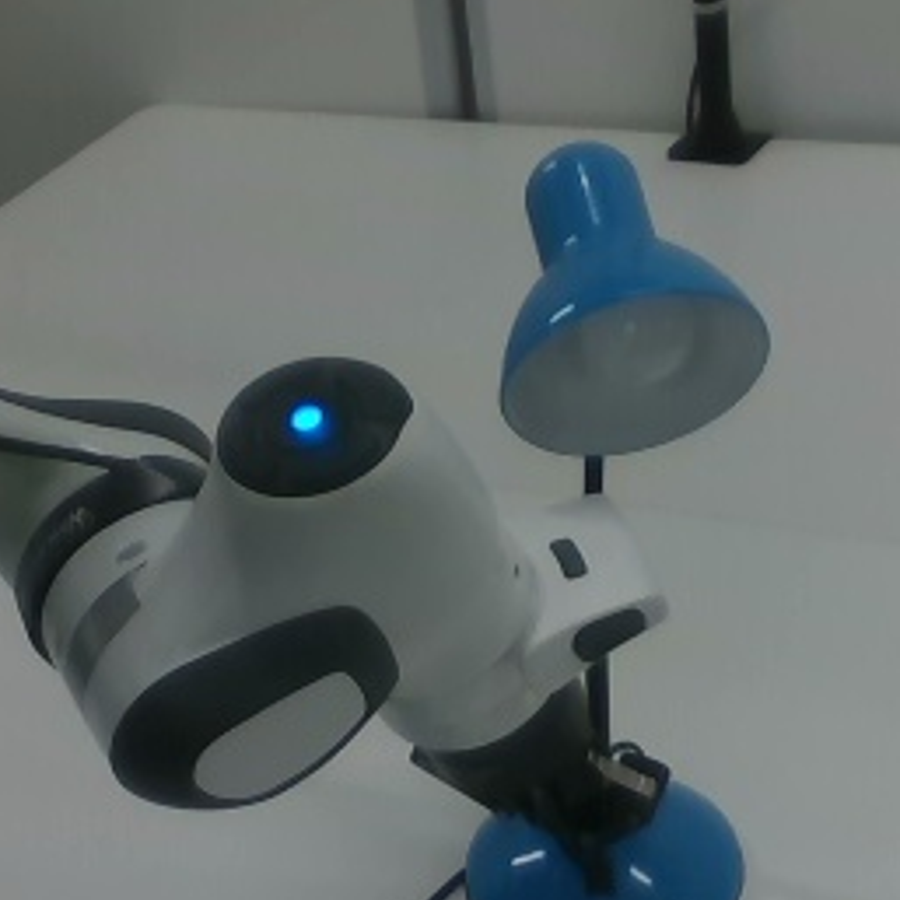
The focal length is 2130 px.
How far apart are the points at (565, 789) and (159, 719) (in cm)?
24.5
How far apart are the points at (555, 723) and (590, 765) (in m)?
0.047
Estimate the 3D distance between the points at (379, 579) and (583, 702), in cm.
17.8
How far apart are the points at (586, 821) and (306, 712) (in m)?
0.251
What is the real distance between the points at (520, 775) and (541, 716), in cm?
3.4
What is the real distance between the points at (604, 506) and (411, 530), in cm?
14.6
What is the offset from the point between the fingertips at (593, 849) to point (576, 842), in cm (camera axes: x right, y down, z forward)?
-1.1, -0.7, -3.3
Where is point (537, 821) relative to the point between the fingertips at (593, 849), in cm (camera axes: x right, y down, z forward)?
-3.0, -1.8, -4.0
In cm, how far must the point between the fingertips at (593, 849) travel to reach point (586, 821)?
5.4
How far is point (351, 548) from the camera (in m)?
0.756
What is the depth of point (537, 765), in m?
0.902
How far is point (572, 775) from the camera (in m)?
0.930
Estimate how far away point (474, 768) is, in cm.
89.8
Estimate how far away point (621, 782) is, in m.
0.937
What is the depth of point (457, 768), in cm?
90.3
